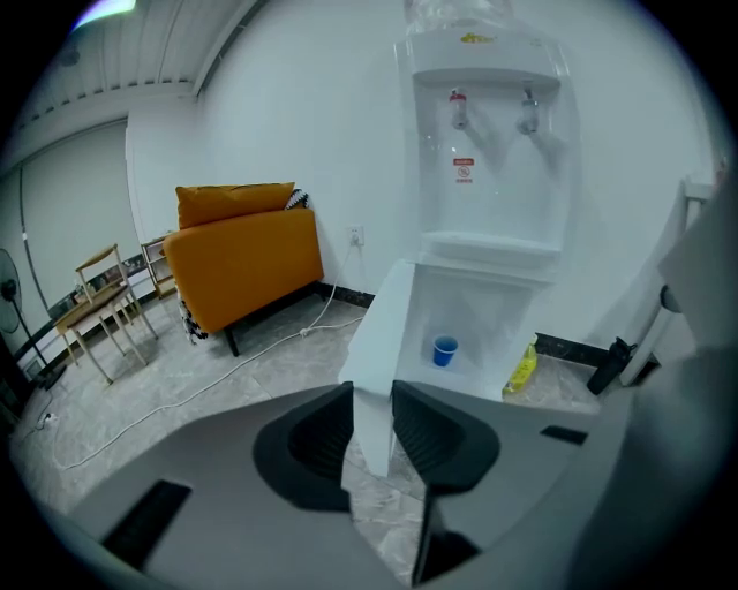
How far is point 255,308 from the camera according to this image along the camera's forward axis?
0.682 meters

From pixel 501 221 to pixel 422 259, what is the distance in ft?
0.508

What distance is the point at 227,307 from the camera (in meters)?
0.574

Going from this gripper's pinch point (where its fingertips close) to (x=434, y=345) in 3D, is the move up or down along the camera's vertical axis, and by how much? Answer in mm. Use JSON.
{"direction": "down", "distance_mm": 90}

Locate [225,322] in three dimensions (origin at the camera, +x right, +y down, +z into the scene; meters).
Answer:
(-0.569, 0.114, 0.577)

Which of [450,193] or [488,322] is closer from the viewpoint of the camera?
[450,193]

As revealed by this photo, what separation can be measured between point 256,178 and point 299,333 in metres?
1.155

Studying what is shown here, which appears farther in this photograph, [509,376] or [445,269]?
[509,376]

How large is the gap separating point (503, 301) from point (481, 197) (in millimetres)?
223

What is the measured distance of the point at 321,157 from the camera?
0.684m

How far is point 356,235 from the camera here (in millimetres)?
772

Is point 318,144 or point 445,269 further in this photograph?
point 318,144

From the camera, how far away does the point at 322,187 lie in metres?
0.755

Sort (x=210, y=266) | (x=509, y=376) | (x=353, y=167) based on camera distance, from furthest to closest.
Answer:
1. (x=353, y=167)
2. (x=210, y=266)
3. (x=509, y=376)

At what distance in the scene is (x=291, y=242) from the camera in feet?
2.530

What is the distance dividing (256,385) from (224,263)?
0.461 m

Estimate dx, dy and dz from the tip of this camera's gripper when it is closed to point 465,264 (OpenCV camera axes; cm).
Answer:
(16.0, -10.4, 16.4)

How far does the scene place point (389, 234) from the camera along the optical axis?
27.13 inches

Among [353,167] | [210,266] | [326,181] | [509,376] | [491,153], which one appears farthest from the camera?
[326,181]

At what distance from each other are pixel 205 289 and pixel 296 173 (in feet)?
2.421

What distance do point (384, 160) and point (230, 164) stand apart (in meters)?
1.600

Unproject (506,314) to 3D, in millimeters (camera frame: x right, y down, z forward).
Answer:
(310, 46, 326)

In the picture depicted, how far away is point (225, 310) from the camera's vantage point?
1.866ft

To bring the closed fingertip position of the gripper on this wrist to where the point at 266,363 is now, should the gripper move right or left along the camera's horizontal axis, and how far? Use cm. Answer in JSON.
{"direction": "left", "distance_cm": 40.9}

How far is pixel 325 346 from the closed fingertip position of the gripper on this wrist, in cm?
63.9

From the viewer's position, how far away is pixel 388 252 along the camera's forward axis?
727 millimetres

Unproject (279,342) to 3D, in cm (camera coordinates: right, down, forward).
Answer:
(-39.9, 22.4, 72.3)
